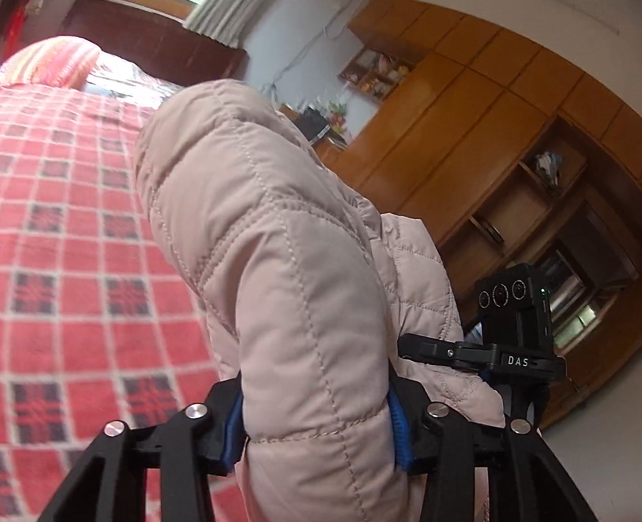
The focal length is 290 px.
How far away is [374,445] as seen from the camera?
0.238 feet

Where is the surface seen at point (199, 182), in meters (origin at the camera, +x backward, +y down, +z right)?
(-0.102, -0.031, -0.047)

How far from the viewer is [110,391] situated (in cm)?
13.9

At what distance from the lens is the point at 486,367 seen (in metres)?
0.14

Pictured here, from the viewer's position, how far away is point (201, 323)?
0.23m

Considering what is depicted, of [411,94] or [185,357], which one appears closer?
[185,357]

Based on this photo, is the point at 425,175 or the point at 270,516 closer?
the point at 270,516

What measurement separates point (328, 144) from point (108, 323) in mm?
2507

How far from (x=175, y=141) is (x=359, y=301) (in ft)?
0.34

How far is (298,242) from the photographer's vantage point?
0.292 ft

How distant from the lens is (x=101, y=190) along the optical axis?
0.835 ft

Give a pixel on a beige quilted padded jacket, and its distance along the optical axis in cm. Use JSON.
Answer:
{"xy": [270, 253], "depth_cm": 8.8}

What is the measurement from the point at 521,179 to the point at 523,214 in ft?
0.70

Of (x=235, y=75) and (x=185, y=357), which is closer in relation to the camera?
(x=185, y=357)

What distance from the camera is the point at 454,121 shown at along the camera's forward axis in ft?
5.49

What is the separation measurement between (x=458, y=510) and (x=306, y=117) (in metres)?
2.86

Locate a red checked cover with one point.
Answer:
(35, 243)

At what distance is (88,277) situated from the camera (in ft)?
0.59

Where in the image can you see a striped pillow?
[54,60]

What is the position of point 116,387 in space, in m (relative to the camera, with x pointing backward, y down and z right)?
(-0.144, 0.082, -0.137)
